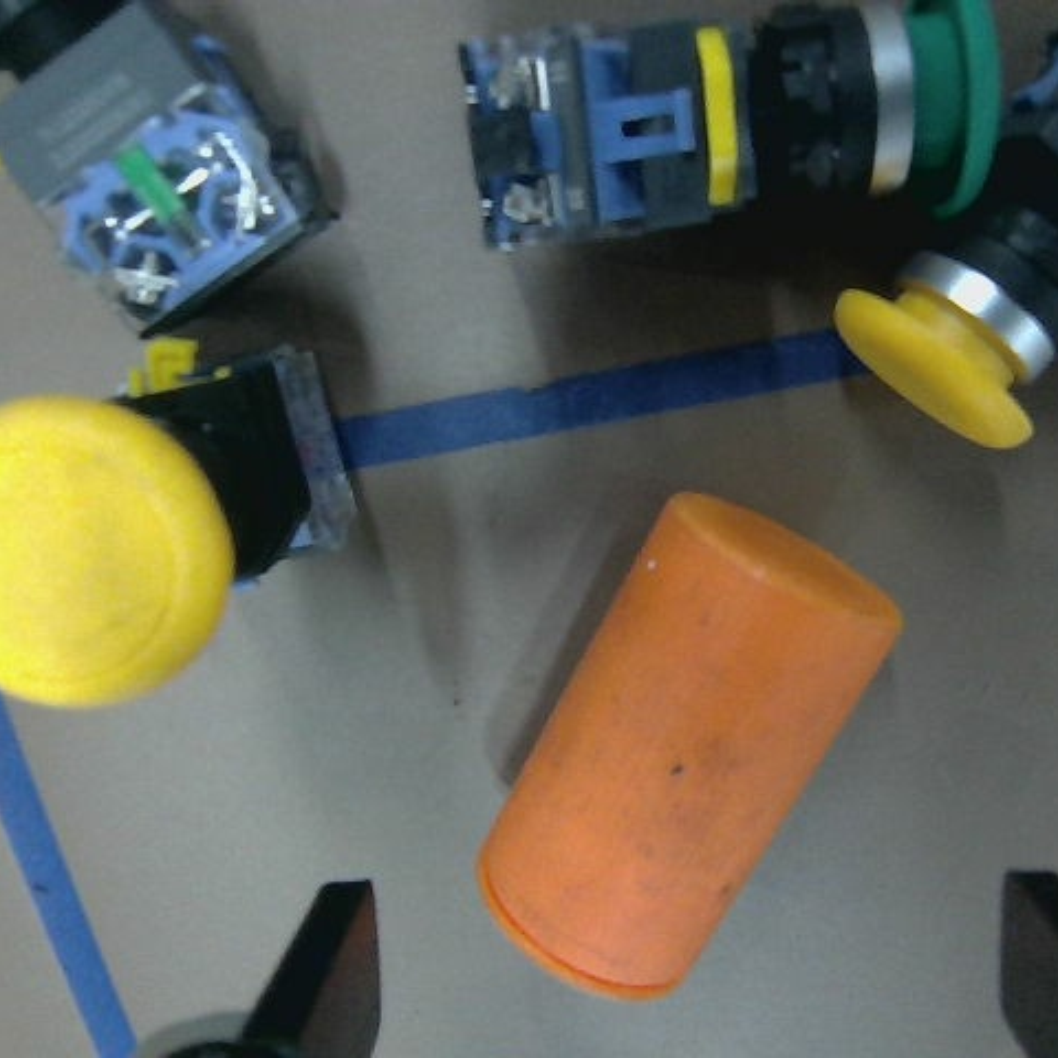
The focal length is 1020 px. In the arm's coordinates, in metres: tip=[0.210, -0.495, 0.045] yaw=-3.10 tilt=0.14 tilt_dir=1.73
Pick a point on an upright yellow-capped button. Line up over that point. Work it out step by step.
Upright yellow-capped button: pixel (69, 549)
Spot straight below the gripper: (675, 860)
Error right in the picture ≈ -0.072 m
Error up in the picture ≈ 0.066 m
Picture right, in the arm's axes = (cos(yaw), sin(yaw)) = (cos(-3.10), sin(-3.10)) = (-0.999, -0.042)
Picture up, in the arm's axes = (-sin(yaw), cos(yaw)) = (0.042, -0.999)
Move = error right * picture right + error up * picture up = -0.072 * (-0.999, -0.042) + 0.066 * (0.042, -0.999) = (0.075, -0.063) m
New position = tip + move = (0.210, -0.495) + (0.075, -0.063) = (0.285, -0.558) m
Length of the move = sqrt(0.075^2 + (-0.063)^2) = 0.098 m
Lined up to begin with (within 0.02 m)? 0.098 >= 0.02, so no
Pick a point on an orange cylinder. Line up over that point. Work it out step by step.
Orange cylinder: pixel (686, 748)
Spot straight below the gripper: (675, 860)
Error right in the picture ≈ 0.002 m
Error up in the picture ≈ 0.021 m
Picture right, in the arm's axes = (cos(yaw), sin(yaw)) = (cos(-3.10), sin(-3.10)) = (-0.999, -0.042)
Picture up, in the arm's axes = (-sin(yaw), cos(yaw)) = (0.042, -0.999)
Move = error right * picture right + error up * picture up = 0.002 * (-0.999, -0.042) + 0.021 * (0.042, -0.999) = (-0.001, -0.021) m
New position = tip + move = (0.210, -0.495) + (-0.001, -0.021) = (0.209, -0.516) m
Length of the move = sqrt((-0.001)^2 + (-0.021)^2) = 0.021 m
Lined up to begin with (within 0.02 m)? 0.021 >= 0.02, so no
